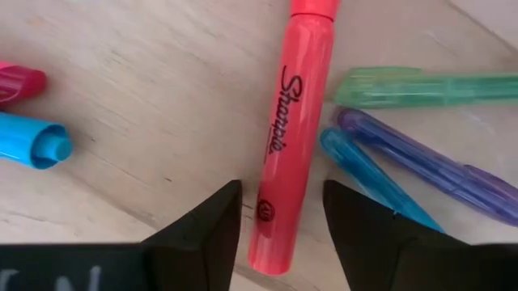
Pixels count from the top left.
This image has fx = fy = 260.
What's the left/right, up/down, in/out move that gets the jaws onto the green marker @ 378,87, in cm? Round it. Number only. Positive means left and down and forward. [-3, -4, +0]
What's the left/right, up/down, in/out move that gets the jaws onto the blue marker @ 35,140, in cm? Round it. Number only. Count left and down and forward as positive. [+9, -3, -1]
